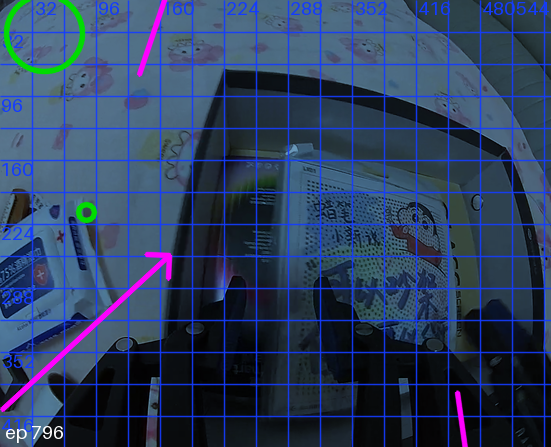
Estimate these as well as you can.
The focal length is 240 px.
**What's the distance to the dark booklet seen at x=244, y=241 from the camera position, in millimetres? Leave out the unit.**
166

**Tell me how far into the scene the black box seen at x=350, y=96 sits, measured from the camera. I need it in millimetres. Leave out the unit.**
156

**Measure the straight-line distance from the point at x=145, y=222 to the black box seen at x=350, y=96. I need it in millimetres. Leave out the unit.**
187

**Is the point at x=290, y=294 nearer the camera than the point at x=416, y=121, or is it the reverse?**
point at x=290, y=294

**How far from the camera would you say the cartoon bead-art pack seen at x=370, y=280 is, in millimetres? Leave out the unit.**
150

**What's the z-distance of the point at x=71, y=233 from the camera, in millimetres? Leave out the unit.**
133

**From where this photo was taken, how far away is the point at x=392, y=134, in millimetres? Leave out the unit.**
184

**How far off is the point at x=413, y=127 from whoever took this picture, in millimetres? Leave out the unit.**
171

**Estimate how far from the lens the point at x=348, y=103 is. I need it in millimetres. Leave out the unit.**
160

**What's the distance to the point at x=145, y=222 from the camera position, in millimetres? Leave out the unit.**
174

